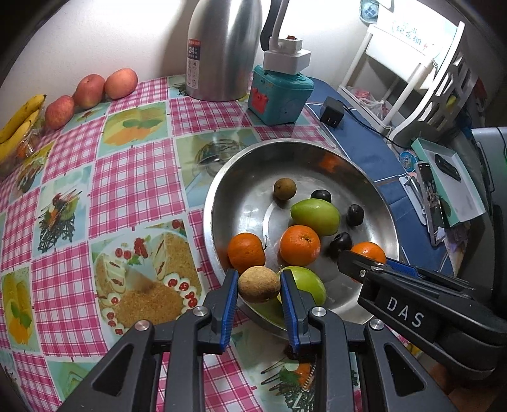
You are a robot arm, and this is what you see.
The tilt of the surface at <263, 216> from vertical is 87°.
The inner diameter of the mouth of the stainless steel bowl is 211 mm.
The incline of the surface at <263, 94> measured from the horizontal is 87°.
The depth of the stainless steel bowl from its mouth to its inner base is 32 mm.
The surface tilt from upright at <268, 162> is 39°.
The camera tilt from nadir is 32°.
